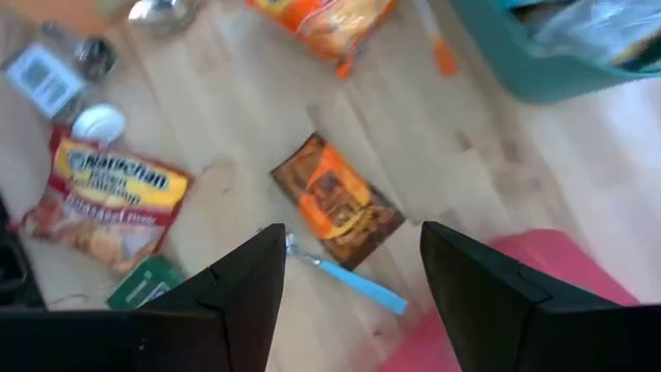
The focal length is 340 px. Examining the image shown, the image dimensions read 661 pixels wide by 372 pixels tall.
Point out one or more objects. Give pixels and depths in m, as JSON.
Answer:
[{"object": "small brown sachet", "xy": [340, 202], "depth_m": 0.321}]

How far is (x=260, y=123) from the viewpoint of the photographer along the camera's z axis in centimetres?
34.1

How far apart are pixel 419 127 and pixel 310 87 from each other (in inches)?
4.62

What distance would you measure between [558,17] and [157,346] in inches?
14.43

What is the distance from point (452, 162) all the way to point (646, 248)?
7.88 inches

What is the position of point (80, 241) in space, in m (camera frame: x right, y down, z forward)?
(-0.221, 0.052, 0.296)

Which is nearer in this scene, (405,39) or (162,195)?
(162,195)

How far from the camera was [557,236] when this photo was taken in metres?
0.27

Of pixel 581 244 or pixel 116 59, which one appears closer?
pixel 581 244

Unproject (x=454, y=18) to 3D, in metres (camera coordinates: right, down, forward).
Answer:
(0.130, -0.169, 0.343)

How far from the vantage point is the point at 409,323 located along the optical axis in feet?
1.05

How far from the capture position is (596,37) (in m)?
0.26

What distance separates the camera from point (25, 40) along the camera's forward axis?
0.35 meters

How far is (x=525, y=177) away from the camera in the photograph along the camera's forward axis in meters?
0.33

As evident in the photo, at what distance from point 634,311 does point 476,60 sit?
0.34m

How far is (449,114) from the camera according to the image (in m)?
0.34

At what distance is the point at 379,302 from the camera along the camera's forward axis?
315 millimetres
